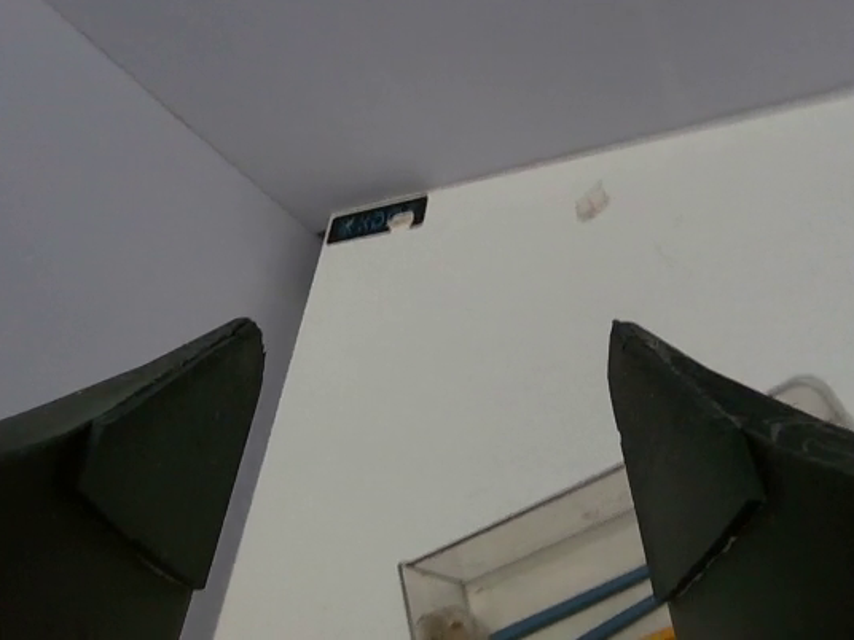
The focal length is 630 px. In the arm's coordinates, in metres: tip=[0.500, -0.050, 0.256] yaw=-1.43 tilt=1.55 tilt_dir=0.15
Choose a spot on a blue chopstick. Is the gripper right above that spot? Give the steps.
Blue chopstick: at (553, 615)
Going straight down, the gripper lands at: (669, 557)
Offset right in the image: about -0.067 m
Offset up in the image: about -0.022 m
Image right, in the arm's axes = (cos(yaw), sin(yaw)) = (cos(-1.43), sin(-1.43)) = (0.140, -0.990)
Image up, in the arm's axes = (-sin(yaw), cos(yaw)) = (0.990, 0.140)
Move = offset right * image right + offset up * image up = -0.067 * (0.140, -0.990) + (-0.022) * (0.990, 0.140) = (-0.031, 0.063) m
Target = tip + move = (0.500, -0.050) + (-0.031, 0.063) = (0.469, 0.013) m
Distance to move = sqrt((-0.031)^2 + 0.063^2) = 0.070 m
Lined up (within 0.02 m)? 0.070 >= 0.02, so no
